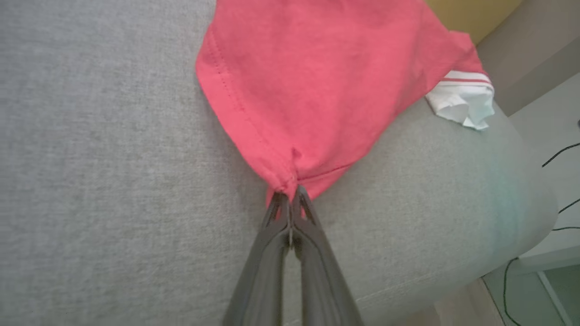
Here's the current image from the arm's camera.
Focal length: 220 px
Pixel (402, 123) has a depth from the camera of 8 inches.
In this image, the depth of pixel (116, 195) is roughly 4 inches.
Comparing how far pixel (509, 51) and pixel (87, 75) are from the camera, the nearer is pixel (87, 75).
